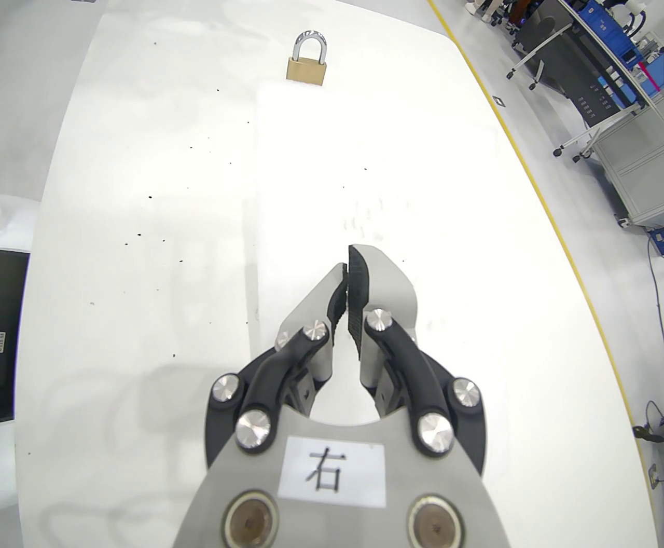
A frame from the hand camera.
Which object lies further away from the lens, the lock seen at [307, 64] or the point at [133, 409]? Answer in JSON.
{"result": "lock seen at [307, 64]"}

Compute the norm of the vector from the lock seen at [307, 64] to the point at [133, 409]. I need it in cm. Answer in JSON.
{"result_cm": 37.8}

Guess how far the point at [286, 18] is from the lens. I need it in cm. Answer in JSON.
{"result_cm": 36.3}

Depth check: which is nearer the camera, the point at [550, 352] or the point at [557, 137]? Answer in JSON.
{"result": "point at [550, 352]"}

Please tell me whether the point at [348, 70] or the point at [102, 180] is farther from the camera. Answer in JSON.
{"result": "point at [348, 70]"}

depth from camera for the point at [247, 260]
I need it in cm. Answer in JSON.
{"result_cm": 20.8}

